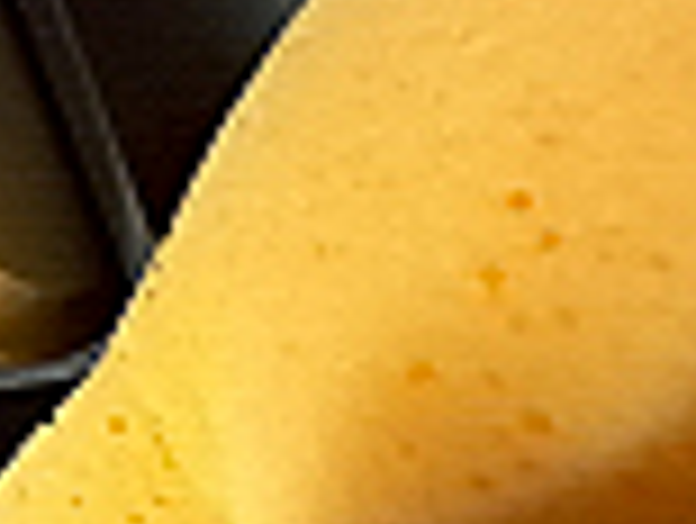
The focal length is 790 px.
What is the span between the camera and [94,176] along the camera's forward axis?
16.3cm

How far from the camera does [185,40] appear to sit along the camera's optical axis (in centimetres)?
17.1

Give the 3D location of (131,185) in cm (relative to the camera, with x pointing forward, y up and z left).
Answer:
(16.3, 1.6, 4.6)

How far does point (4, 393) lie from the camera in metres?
0.256

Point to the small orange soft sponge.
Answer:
(537, 266)

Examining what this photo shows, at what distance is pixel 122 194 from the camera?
6.42 inches

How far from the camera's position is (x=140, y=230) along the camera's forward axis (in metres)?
0.166

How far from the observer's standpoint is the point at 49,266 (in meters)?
0.154

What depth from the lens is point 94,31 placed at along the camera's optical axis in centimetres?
15.6

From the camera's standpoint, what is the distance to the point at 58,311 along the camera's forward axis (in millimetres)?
157

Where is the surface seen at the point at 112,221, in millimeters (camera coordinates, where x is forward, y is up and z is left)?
(166, 9, 51)
